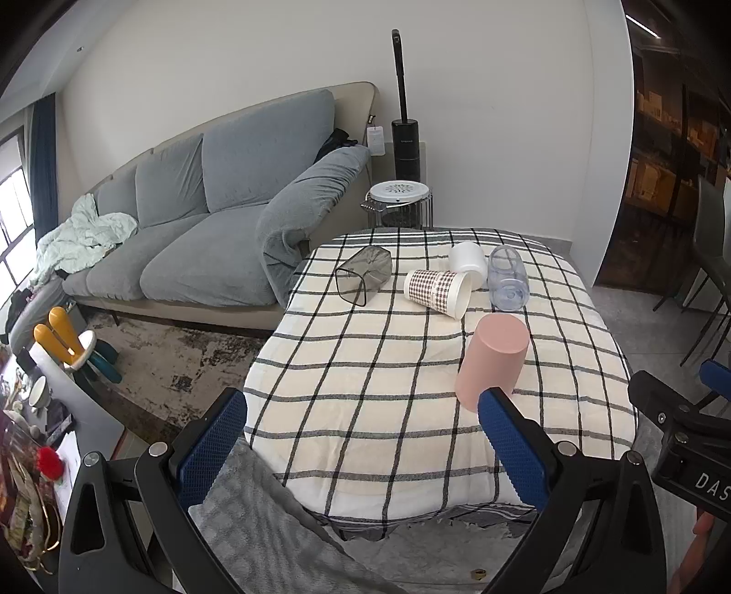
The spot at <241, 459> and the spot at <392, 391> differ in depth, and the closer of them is the spot at <241, 459>.
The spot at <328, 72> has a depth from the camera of 99.5 cm.
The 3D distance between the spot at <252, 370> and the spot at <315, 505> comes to 21.7 cm.
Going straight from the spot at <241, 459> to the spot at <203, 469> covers 24.4 cm.
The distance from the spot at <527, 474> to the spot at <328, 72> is 153.5 cm.
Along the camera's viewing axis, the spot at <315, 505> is 24.2 cm out.
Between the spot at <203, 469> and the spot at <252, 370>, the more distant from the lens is the spot at <252, 370>.
